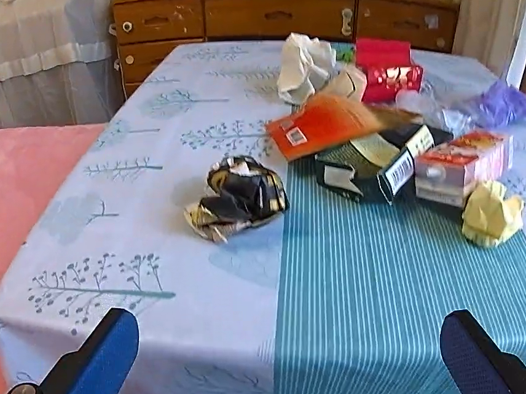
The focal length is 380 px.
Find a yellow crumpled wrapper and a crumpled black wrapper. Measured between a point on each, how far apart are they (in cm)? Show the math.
Yellow crumpled wrapper: pixel (492, 213), depth ≈ 26.6 cm
Crumpled black wrapper: pixel (237, 197), depth ≈ 27.9 cm
Gap across the image ≈ 19.9 cm
Depth gap = 27.9 - 26.6 = 1.3 cm
Distance = √(gap across the image² + depth gap²) = √(19.9² + 1.3²) = 19.9 cm
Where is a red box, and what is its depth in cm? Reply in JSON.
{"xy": [386, 70], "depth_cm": 47.1}
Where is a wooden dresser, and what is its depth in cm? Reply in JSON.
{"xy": [285, 15], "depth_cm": 109.6}
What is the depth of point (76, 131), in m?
0.70
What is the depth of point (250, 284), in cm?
26.6
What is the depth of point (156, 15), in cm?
110.4
